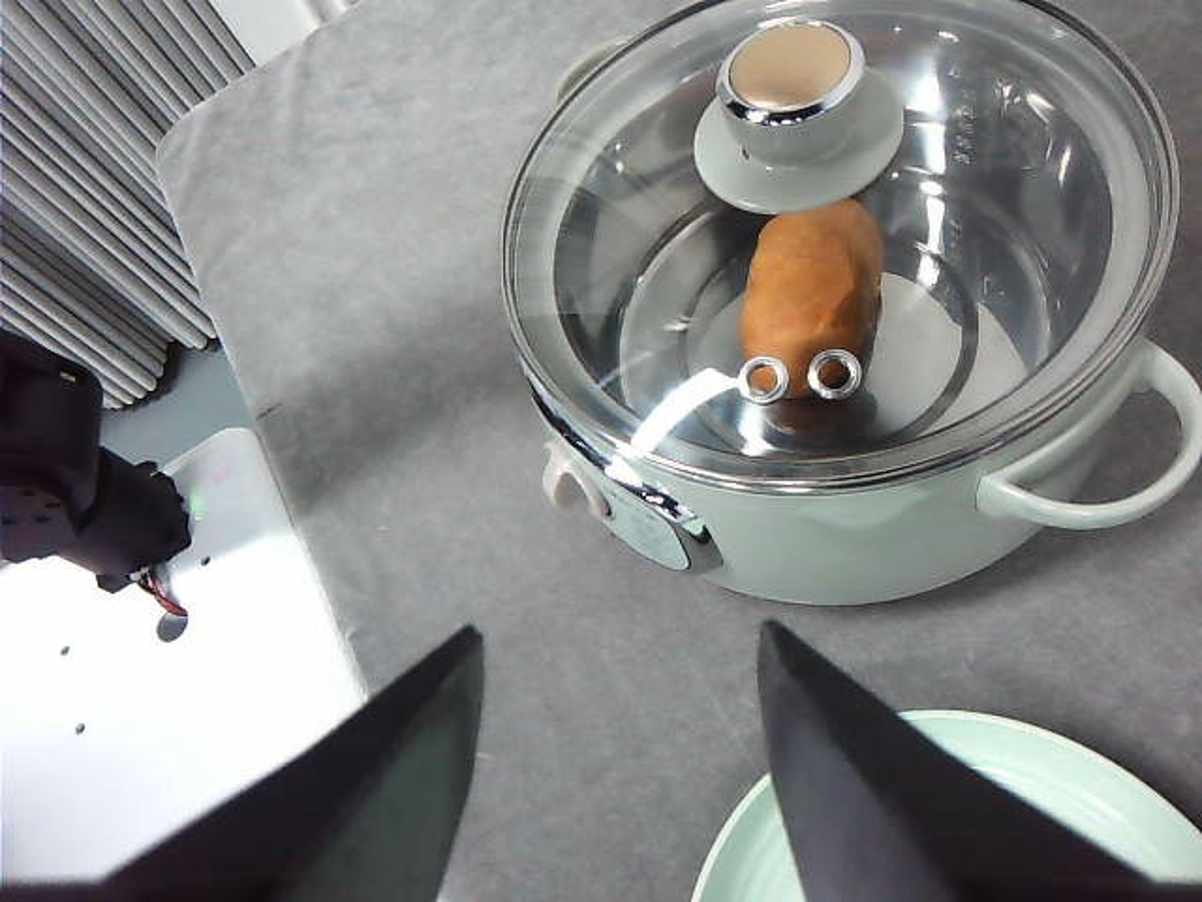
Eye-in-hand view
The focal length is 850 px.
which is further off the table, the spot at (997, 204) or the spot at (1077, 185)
spot at (1077, 185)
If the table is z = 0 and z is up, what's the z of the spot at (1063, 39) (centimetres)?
13.6
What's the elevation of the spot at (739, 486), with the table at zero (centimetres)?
13.2
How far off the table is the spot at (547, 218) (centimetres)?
12.6
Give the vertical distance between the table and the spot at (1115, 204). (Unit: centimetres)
12.1
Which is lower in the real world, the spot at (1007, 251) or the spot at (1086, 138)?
spot at (1007, 251)
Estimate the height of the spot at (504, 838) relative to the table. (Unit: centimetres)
0.0
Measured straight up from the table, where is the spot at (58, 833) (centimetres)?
0.0
